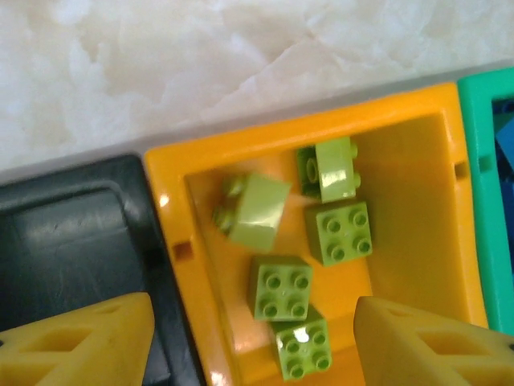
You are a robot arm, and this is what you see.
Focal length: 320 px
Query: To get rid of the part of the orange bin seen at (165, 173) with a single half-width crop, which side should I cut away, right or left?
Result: left
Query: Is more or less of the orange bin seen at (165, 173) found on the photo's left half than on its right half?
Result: more
